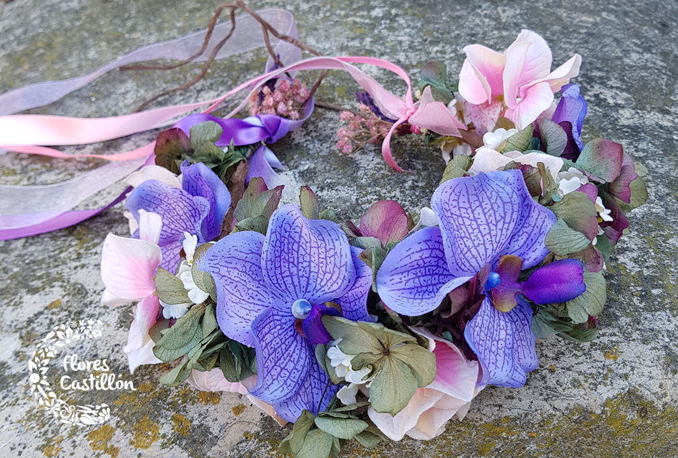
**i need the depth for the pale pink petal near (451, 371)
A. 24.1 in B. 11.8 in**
B.

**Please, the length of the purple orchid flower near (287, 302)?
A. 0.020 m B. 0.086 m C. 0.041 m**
B.

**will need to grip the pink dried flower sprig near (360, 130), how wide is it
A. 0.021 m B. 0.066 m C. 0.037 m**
A.

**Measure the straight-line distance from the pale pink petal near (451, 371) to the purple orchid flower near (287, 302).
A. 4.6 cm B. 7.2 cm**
B.

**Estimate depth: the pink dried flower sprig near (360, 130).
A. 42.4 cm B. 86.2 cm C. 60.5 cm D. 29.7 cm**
A.

